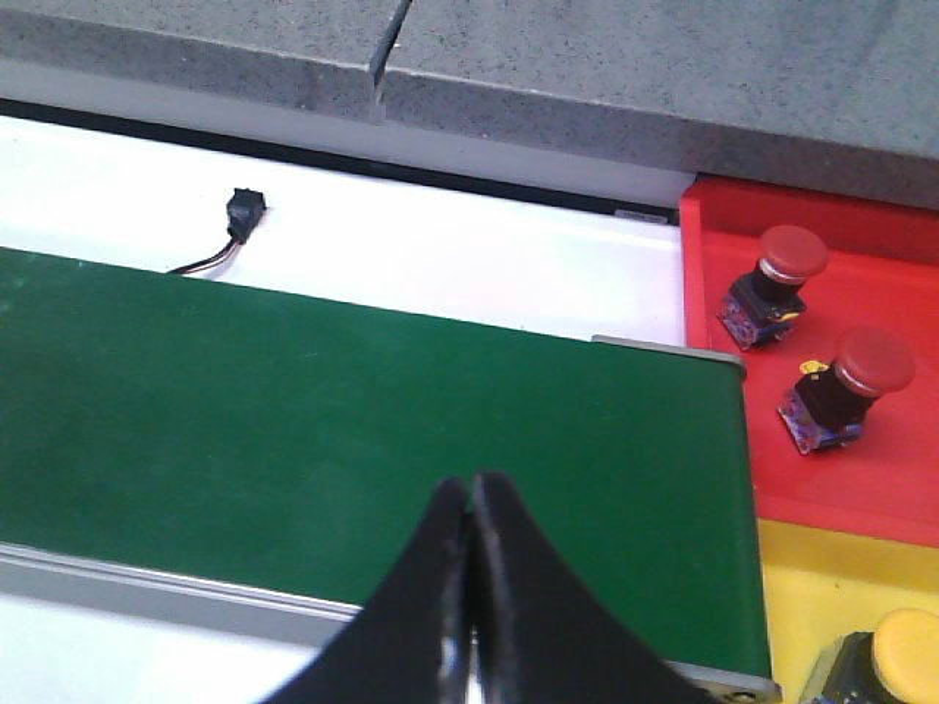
Would at least one of these be false in the camera view: 'the yellow button at pixel column 907, row 631 is left of the gripper', 'the gripper is right of the yellow button at pixel column 907, row 631'? Answer in JSON.
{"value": "yes"}
Suppose a camera move to centre the red button at pixel column 794, row 250 is too large. Which side of centre will the red button at pixel column 794, row 250 end up on, left or right? Answer in JSON.
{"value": "left"}
